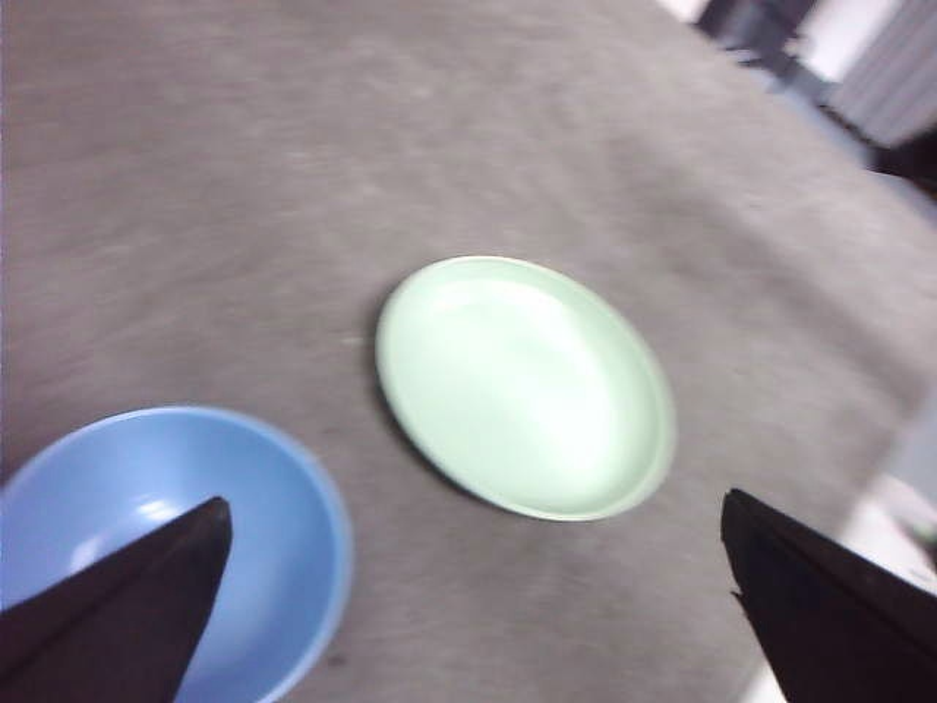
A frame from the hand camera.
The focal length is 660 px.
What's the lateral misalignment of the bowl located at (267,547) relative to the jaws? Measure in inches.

left 4.0 inches

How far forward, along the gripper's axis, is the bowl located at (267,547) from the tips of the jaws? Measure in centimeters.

16.2 centimeters

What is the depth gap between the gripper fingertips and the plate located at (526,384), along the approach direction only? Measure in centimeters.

31.7 centimeters

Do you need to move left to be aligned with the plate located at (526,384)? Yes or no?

no

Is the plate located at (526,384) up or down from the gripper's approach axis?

down

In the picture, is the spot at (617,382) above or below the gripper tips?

above

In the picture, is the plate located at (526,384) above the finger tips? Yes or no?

yes

